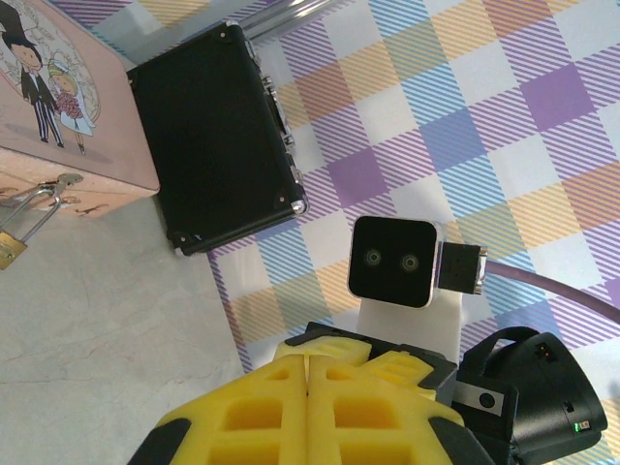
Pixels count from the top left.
Which has the larger depth value, pixel (332, 385) or pixel (532, 263)?
a) pixel (532, 263)
b) pixel (332, 385)

a)

Pixel (58, 450) is how far from pixel (436, 205)?
a) 60.3 cm
b) 136.4 cm
c) 90.7 cm

a)

Find the depth of pixel (436, 205).
a) 136.1 cm
b) 66.4 cm
c) 15.8 cm
d) 32.4 cm

b)

